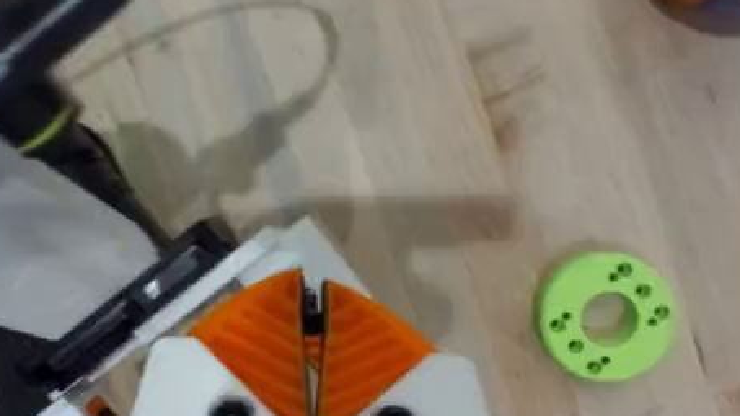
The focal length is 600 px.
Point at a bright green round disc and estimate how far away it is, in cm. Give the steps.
Location: (608, 354)
Opposite edges: (538, 316), (675, 316)
Span in the image = 675 − 538 = 137 px
True span ≈ 9.0 cm
Distance = focal length × true span ÷ span in the image = 600 × 9.0 ÷ 137 = 39.4 cm
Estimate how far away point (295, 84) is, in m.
0.42
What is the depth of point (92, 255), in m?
0.21
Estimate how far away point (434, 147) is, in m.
0.42
